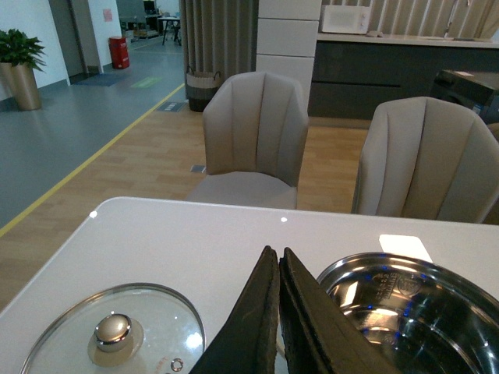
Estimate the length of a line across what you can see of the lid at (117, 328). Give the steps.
True size ≈ 22.5 cm
Edge pixels: (47, 328), (203, 328)
Size in pixels = 203 - 47 = 156 px
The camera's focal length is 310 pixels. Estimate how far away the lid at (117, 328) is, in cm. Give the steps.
Distance from the camera = focal length * true size / size in pixels = 310 * 22.5 / 156 = 44.7 cm
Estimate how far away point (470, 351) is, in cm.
36.3
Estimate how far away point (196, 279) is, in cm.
57.0
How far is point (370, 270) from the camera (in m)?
0.401
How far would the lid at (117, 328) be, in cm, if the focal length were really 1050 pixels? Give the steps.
Distance from the camera = focal length * true size / size in pixels = 1050 * 22.5 / 156 = 151.4 cm
